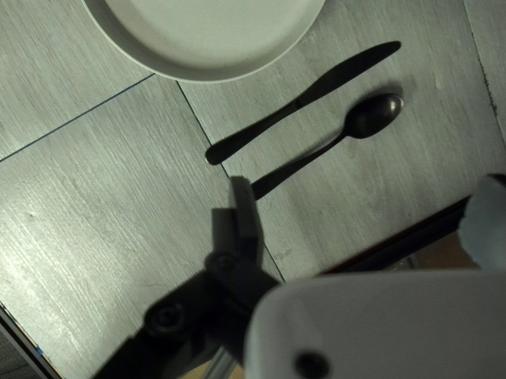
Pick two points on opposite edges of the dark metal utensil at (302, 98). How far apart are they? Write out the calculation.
Physical size ≈ 23.6 cm
Opposite edges: (206, 159), (393, 41)
Size in pixels = √((393 − 206)² + (159 − 41)²) = 221 px
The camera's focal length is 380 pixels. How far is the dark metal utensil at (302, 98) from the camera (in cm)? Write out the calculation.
Depth = focal length × physical size / size in pixels = 380 × 23.6 / 221 = 40.6 cm
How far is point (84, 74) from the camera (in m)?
0.39
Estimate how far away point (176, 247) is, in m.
0.45
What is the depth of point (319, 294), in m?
0.08
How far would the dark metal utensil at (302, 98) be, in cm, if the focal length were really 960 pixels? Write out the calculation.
Depth = focal length × physical size / size in pixels = 960 × 23.6 / 221 = 102.5 cm
